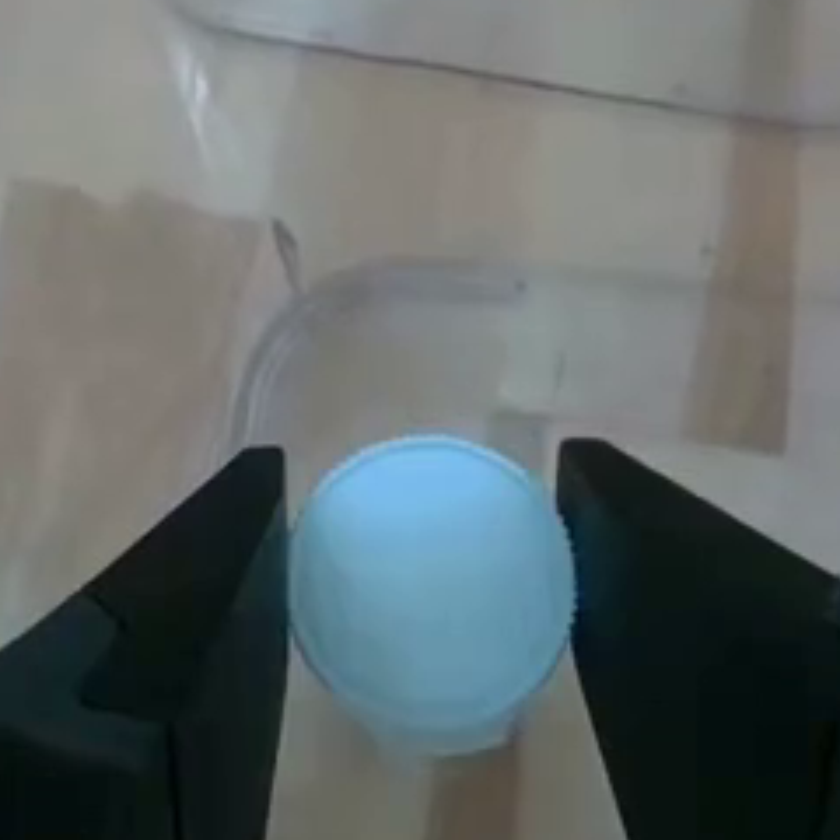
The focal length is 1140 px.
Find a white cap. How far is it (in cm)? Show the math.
Pixel: (432, 572)
Edge pixels: (432, 439), (432, 754)
Size in the image = 754 − 439 = 315 px
True size ≈ 2.7 cm
Distance = focal length × true size / size in the image = 1140 × 2.7 / 315 = 9.8 cm
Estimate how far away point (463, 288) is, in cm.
18.5
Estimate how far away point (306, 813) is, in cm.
15.5
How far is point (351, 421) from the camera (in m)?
0.177
